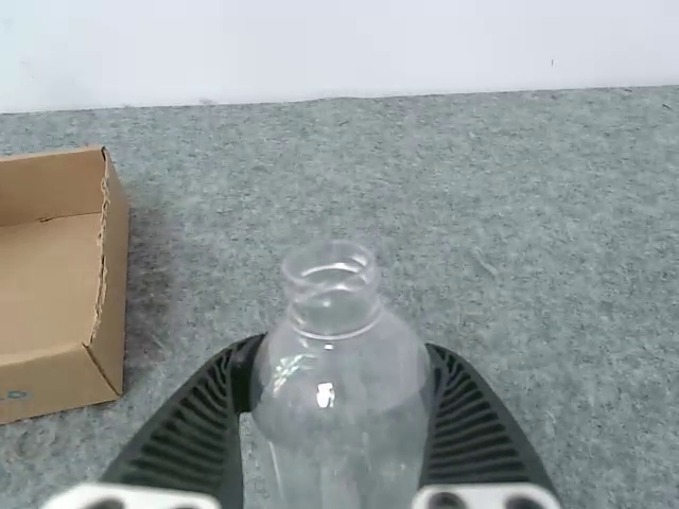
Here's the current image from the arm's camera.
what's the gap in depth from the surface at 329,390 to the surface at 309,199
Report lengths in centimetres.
22.6
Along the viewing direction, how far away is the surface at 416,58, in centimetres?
40.0
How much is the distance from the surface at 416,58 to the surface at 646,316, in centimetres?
26.2
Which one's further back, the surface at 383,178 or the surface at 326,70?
surface at 326,70
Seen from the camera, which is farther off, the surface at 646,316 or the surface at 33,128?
surface at 33,128
